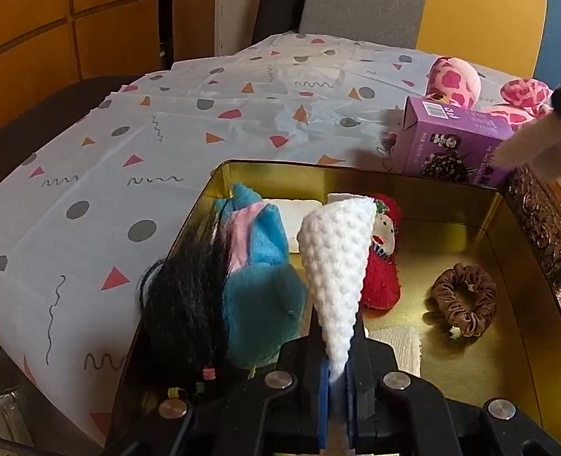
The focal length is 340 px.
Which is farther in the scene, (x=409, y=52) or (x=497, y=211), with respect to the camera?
(x=409, y=52)

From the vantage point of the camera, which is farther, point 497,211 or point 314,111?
point 314,111

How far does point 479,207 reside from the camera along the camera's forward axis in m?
0.30

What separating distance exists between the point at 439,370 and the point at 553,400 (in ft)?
0.31

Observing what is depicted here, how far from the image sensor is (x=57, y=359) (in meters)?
0.21

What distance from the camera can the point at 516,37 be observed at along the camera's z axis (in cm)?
70.3

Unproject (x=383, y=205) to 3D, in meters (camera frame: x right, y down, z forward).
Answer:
(0.083, -0.018, 0.267)

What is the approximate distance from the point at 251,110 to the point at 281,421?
47.5cm

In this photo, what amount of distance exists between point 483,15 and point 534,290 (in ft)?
3.04

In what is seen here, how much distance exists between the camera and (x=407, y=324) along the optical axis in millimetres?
241

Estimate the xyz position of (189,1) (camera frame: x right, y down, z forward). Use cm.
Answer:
(-38.9, -86.5, 107.3)

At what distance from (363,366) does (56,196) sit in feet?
1.39

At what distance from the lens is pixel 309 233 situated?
0.11 m

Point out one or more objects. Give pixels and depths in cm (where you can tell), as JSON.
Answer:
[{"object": "gold tin tray", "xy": [538, 280], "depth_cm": 20.9}, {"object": "purple carton", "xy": [447, 139], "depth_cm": 27.6}, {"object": "white bumpy cloth", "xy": [339, 258], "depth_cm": 10.2}, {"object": "brown scrunchie", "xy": [466, 299]}, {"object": "red doll", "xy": [383, 258], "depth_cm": 25.7}]

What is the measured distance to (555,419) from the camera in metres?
0.15

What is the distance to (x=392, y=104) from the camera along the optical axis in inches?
21.07

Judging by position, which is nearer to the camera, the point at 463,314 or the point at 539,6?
the point at 463,314

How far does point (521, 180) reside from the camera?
0.27 metres
